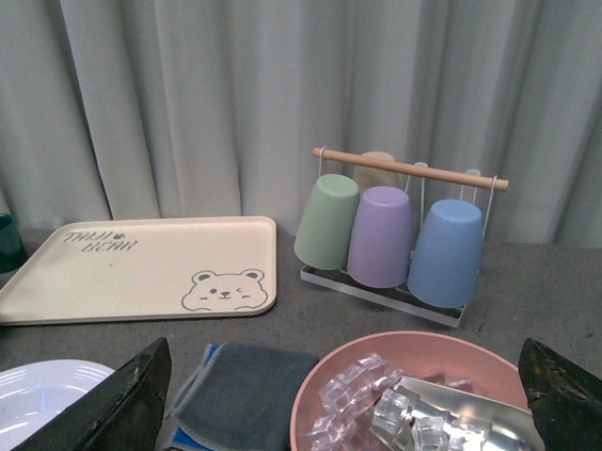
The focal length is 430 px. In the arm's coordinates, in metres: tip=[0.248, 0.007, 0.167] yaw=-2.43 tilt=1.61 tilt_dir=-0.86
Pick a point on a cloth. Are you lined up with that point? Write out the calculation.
Cloth: at (231, 408)
Where the gripper would land if lowered straight down: below the image
Error right in the image ≈ -0.085 m
Error up in the image ≈ 0.218 m
Image right, in the arm's axes = (cos(yaw), sin(yaw)) = (cos(-2.43), sin(-2.43)) = (-0.757, -0.653)
Image up, in the arm's axes = (-sin(yaw), cos(yaw)) = (0.653, -0.757)
Move = error right × image right + error up × image up = -0.085 × (-0.757, -0.653) + 0.218 × (0.653, -0.757) = (0.207, -0.110) m
New position = tip + move = (0.248, 0.007) + (0.207, -0.110) = (0.455, -0.103) m
Distance to move = √(0.207² + (-0.110)²) = 0.234 m
Lined up (within 0.02 m)? 0.234 ≥ 0.02, so no
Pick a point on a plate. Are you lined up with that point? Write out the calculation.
Plate: at (5, 407)
Where the gripper would land if lowered straight down: below the image
Error right in the image ≈ -0.301 m
Error up in the image ≈ 0.212 m
Image right, in the arm's axes = (cos(yaw), sin(yaw)) = (cos(-2.43), sin(-2.43)) = (-0.757, -0.653)
Image up, in the arm's axes = (-sin(yaw), cos(yaw)) = (0.653, -0.757)
Move = error right × image right + error up × image up = -0.301 × (-0.757, -0.653) + 0.212 × (0.653, -0.757) = (0.366, 0.036) m
New position = tip + move = (0.248, 0.007) + (0.366, 0.036) = (0.614, 0.043) m
Distance to move = √(0.366² + 0.036²) = 0.368 m
Lined up (within 0.02 m)? 0.368 ≥ 0.02, so no
